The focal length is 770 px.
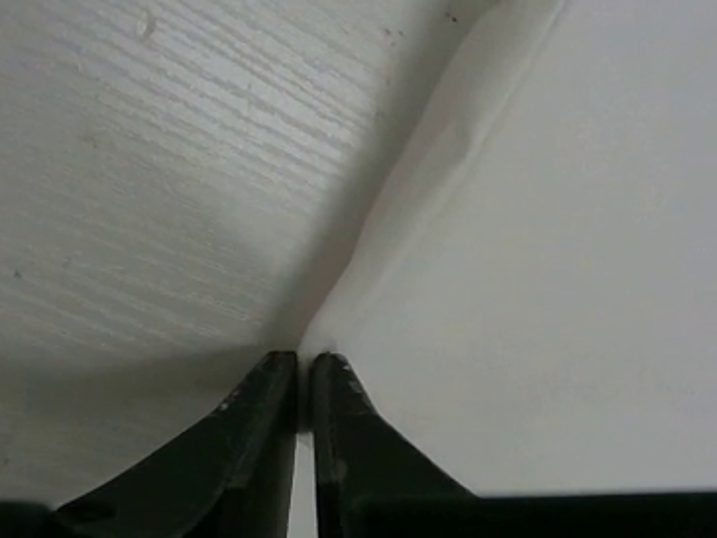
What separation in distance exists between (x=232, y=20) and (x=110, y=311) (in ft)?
0.182

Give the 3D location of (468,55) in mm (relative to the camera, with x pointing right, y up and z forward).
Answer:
(23, 44, 162)

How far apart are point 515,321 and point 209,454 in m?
0.106

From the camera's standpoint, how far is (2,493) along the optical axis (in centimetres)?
12.9

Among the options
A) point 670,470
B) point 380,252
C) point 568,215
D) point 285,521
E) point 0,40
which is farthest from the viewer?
point 670,470

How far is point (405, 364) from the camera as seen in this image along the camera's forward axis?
167 millimetres

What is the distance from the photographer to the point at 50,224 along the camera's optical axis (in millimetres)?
125

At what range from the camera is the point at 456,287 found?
0.561ft

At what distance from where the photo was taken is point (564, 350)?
19.2 centimetres

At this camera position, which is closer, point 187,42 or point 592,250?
point 187,42

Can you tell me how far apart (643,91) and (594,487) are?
10.4 cm

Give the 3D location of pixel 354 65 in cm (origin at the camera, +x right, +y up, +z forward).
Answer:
(-0.1, 3.9, 14.9)

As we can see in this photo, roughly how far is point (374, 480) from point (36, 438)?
0.073m

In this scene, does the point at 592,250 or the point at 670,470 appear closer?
the point at 592,250

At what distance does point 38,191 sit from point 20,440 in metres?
0.043

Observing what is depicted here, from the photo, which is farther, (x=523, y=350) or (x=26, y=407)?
(x=523, y=350)

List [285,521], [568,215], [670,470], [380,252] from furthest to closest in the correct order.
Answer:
[670,470], [568,215], [380,252], [285,521]

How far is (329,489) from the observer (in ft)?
0.285

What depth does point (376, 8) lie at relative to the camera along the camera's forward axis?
149 millimetres

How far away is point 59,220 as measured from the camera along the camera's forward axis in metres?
0.126

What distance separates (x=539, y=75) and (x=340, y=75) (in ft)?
0.162

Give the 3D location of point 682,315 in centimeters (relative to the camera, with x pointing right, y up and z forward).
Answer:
(8.9, -1.3, 21.3)

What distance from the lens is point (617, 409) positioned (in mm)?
207
